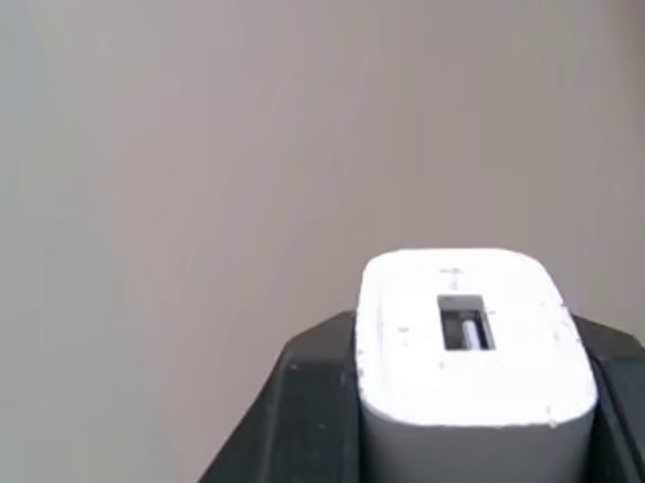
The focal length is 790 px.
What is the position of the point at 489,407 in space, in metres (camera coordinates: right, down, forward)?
(0.015, 0.015, 0.069)

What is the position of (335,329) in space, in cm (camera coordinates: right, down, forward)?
(0.1, 1.0, 8.6)

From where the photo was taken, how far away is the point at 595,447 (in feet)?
0.23

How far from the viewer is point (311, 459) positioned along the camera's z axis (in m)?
0.07

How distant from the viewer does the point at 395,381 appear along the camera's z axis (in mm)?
72

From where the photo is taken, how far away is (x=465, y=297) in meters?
0.08

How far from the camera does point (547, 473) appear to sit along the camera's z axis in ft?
0.23

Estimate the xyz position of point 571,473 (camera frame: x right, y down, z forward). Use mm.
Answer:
(23, 21, 70)

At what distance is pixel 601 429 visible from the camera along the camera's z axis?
0.07 metres

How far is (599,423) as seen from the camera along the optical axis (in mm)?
71

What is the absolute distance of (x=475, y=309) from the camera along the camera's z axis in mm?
83

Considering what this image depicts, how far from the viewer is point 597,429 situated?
2.80 inches
